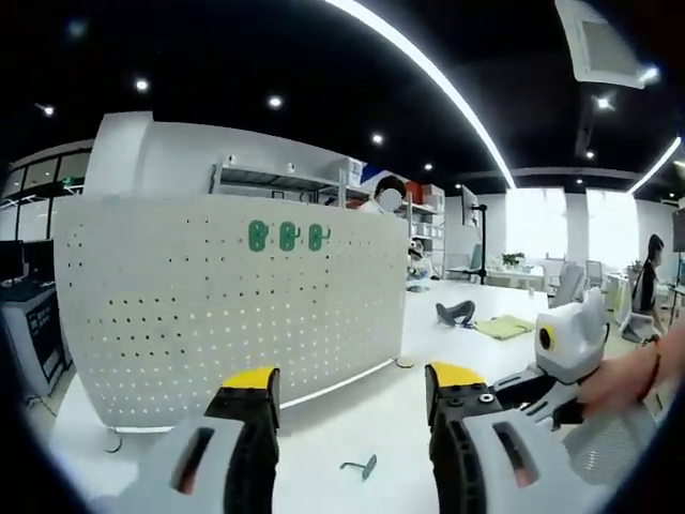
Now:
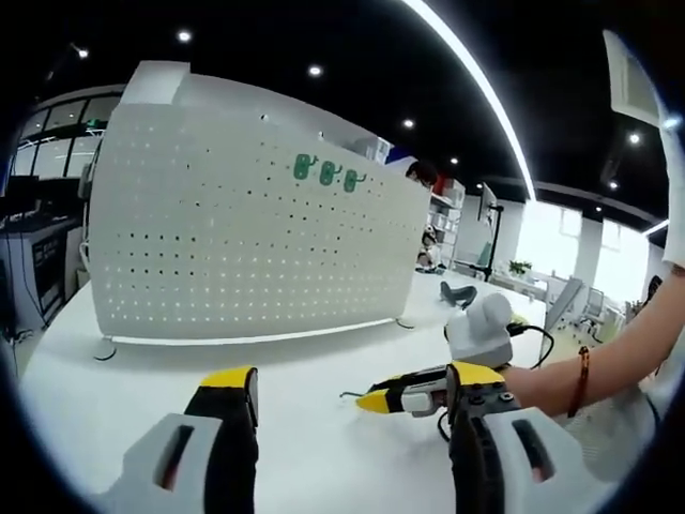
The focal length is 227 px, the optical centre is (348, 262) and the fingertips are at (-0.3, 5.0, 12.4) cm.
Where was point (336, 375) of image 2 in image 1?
[343, 439]
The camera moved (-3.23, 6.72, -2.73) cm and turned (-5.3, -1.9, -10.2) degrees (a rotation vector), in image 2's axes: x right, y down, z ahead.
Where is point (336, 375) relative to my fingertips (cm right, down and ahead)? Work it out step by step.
In image 1: (343, 439)
Lens distortion: too large to triangulate
Estimated depth ≈ 33.4 cm
Right of the camera ≈ -1.9 cm
Down from the camera ≈ 18.3 cm
Offset = (right, down, depth) - fingertips = (-1.9, 18.3, 33.4) - (-0.3, 5.0, 12.4) = (-1.6, 13.3, 21.0) cm
Is that point where the fingertips would close? no
